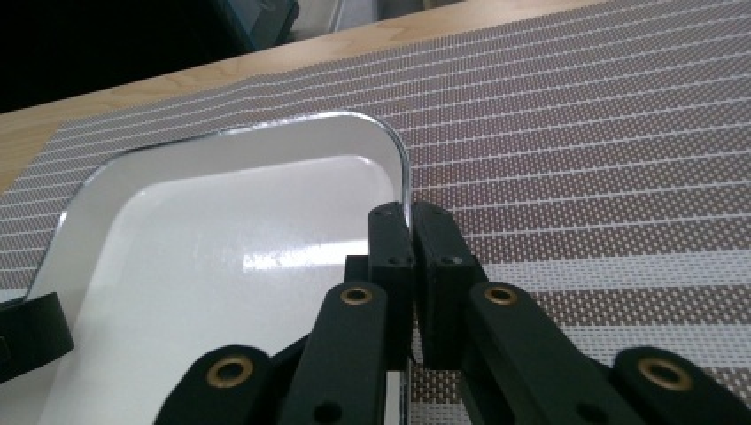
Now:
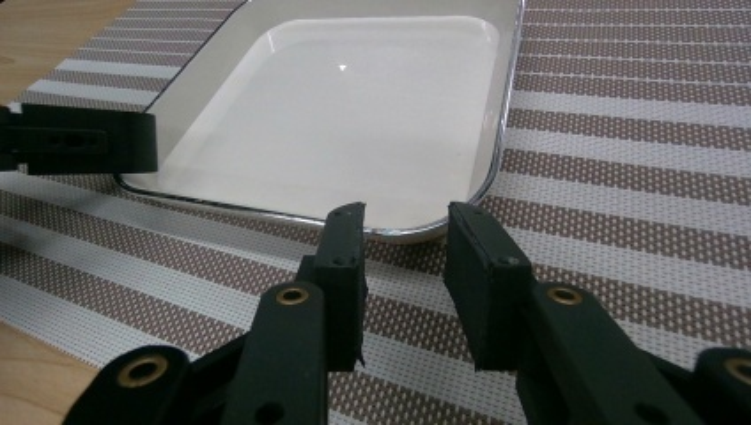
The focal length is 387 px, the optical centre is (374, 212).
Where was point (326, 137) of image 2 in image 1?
hidden
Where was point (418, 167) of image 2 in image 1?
hidden
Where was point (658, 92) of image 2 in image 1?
[557, 248]
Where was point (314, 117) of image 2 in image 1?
[200, 345]
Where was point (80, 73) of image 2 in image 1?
out of view
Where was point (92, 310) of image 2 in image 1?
out of view
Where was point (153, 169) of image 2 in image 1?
moved
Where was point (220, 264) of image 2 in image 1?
out of view
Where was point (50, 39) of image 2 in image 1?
out of view
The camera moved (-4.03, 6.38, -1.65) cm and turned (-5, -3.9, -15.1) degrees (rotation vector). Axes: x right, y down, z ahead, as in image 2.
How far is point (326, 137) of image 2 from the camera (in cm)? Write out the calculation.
In image 1: hidden, so can't triangulate
Depth by eye: about 16.6 cm
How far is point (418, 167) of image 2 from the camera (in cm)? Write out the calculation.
In image 1: hidden, so can't triangulate
Depth by eye: about 14.7 cm
